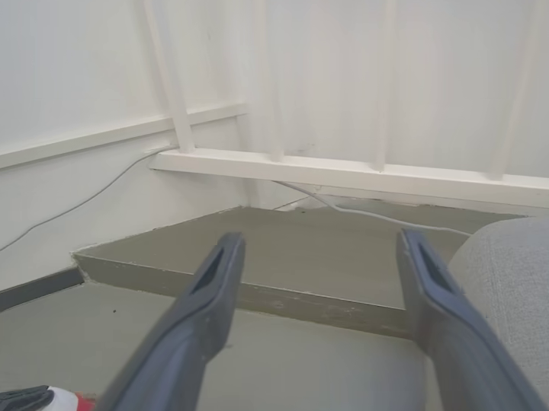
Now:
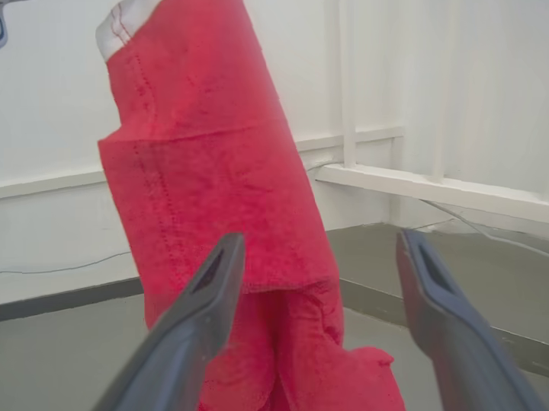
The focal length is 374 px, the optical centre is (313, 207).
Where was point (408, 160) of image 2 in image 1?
[256, 140]
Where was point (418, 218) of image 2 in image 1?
[277, 198]
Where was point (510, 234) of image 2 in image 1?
[364, 203]
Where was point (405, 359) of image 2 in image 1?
[262, 347]
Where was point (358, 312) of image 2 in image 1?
hidden
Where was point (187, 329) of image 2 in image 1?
on the gripper
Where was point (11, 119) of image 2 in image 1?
out of view
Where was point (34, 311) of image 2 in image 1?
out of view
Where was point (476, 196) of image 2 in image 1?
[315, 171]
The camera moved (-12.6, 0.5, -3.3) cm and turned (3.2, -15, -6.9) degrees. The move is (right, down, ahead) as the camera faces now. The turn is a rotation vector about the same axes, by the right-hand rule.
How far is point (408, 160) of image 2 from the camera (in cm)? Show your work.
Match in image 1: (256, 140)
Lens distortion: small
With the camera's turn undone = (256, 140) rotated by (-3.2, 15, 6.9) degrees = (362, 161)
Parallax in x = 362 - 408 = -46 px
Pixels from centre = 362 - 313 = 49 px
Depth = (focal length * move right - pixels from centre * move ahead) / parallax = (374 * (-12.6) - 49 * (-3.3)) / (-46) = (-4712.4 - (-161.7)) / (-46) = -4550.7 / (-46) = 98.9 cm
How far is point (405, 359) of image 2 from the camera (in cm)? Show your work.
Match in image 1: (262, 347)
Lens distortion: small
With the camera's turn undone = (262, 347) rotated by (-3.2, 15, 6.9) degrees = (342, 369)
Parallax in x = 342 - 405 = -63 px
Pixels from centre = 342 - 313 = 29 px
Depth = (focal length * move right - pixels from centre * move ahead) / parallax = (374 * (-12.6) - 29 * (-3.3)) / (-63) = (-4712.4 - (-95.7)) / (-63) = -4616.7 / (-63) = 73.3 cm
